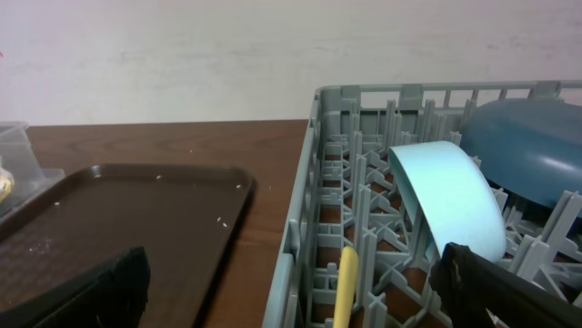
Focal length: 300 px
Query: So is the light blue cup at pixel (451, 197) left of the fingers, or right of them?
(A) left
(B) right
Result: (B)
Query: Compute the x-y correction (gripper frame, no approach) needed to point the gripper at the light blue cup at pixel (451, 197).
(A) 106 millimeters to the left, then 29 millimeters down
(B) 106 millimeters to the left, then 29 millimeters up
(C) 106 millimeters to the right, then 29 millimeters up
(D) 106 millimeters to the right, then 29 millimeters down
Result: (D)
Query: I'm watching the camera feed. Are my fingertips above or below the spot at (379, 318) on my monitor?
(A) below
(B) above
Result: (B)
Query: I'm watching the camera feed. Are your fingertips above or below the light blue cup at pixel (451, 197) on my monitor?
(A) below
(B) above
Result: (A)
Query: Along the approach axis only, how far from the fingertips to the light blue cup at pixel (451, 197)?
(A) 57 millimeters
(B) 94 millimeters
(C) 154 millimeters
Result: (B)
